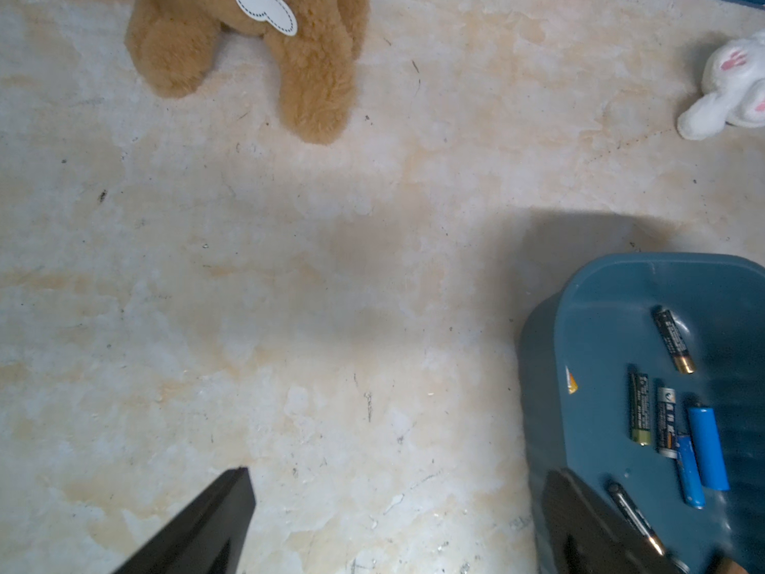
- Please say if the black copper-ended battery located at [664, 320] is on the left or right of the tool.
- Pretty sure it's right.
